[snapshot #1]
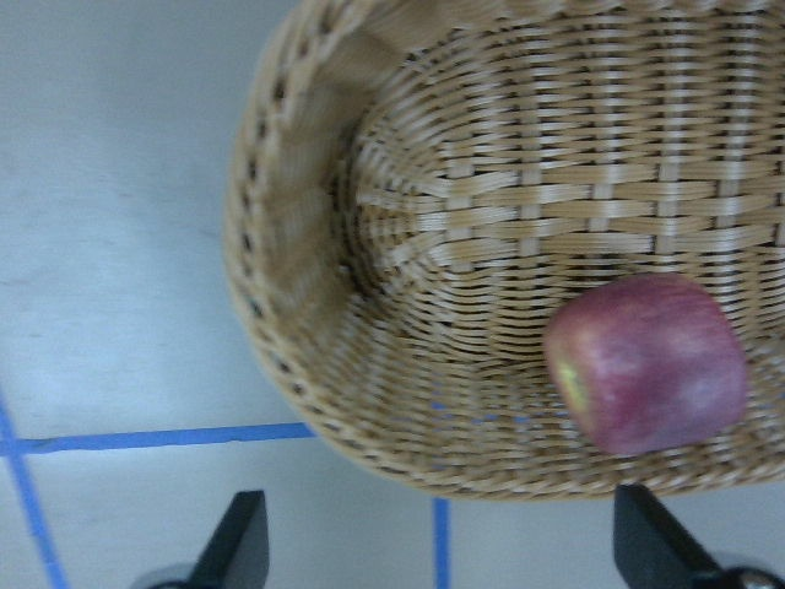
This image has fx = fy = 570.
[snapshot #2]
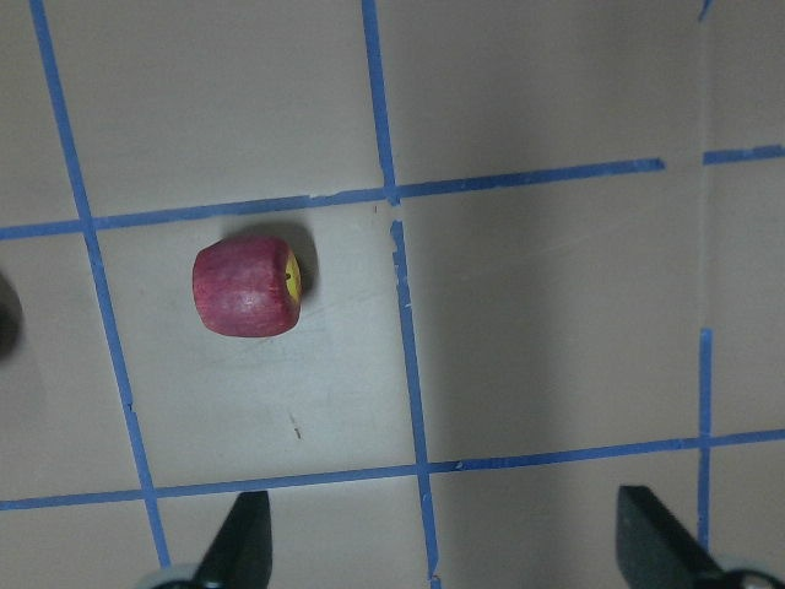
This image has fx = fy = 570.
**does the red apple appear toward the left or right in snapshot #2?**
left

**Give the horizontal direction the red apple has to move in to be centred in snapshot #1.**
left

